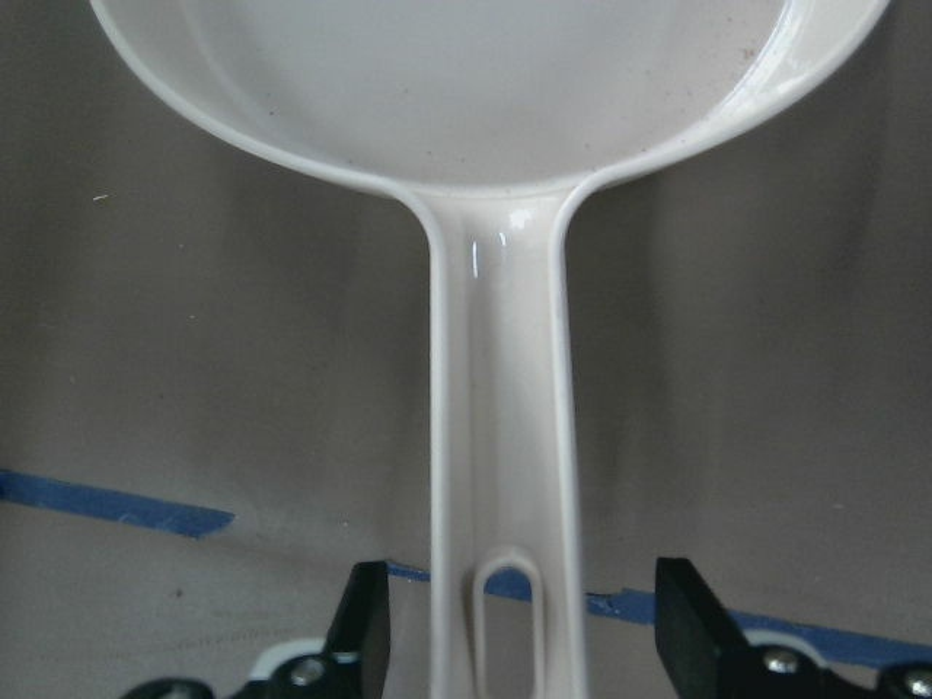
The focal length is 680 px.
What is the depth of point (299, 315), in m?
0.216
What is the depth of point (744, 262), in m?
0.208
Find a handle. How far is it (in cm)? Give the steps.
Location: (503, 466)
Edge pixels: (433, 450), (573, 446)
Apparent size = √((573 - 433)² + (450 - 446)²) = 140 px
Actual size ≈ 2.7 cm
Distance = focal length × actual size / apparent size = 680 × 2.7 / 140 = 13.1 cm
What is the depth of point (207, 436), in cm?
21.8
